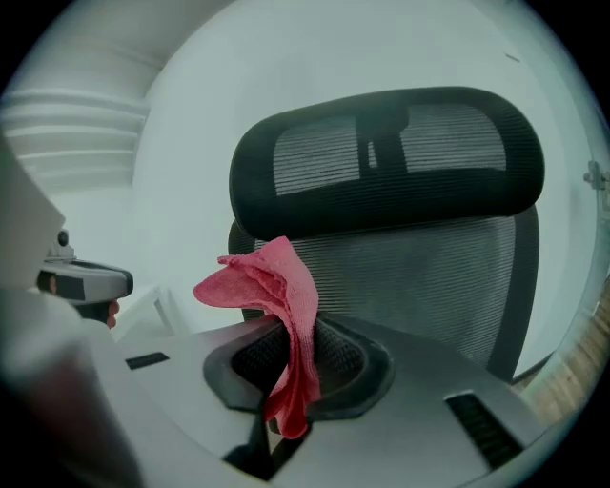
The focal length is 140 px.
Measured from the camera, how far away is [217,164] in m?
0.34

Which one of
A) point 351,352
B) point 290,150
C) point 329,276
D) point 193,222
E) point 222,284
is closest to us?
point 351,352

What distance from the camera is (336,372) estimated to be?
70mm

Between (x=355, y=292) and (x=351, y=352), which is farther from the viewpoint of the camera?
(x=355, y=292)

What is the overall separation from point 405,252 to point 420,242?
0.02 m

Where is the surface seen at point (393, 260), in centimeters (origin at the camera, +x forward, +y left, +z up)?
(15.3, -10.3, -2.2)

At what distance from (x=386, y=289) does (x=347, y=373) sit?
120 mm

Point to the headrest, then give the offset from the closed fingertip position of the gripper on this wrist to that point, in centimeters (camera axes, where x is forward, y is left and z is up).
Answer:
(381,153), offset (1.8, -8.6, 14.4)

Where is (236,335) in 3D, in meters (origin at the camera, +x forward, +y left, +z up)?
(0.066, 0.037, -0.051)

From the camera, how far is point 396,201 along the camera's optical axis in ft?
0.44

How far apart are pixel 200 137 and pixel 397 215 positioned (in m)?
0.59

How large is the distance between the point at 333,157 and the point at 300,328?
156mm

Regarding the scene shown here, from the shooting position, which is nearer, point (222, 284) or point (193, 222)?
point (222, 284)

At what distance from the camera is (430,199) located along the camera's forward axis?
11.8 centimetres

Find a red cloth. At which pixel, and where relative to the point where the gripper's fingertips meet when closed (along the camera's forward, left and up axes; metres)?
(278, 304), offset (-0.011, 0.012, 0.009)

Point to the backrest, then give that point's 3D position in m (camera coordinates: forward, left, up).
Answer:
[429,277], at (0.136, -0.146, -0.042)

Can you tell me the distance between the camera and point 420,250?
5.52 inches

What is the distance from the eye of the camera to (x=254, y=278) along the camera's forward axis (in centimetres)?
10.6

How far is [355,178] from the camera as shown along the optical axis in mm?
137

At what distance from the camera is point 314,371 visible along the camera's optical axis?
89 millimetres
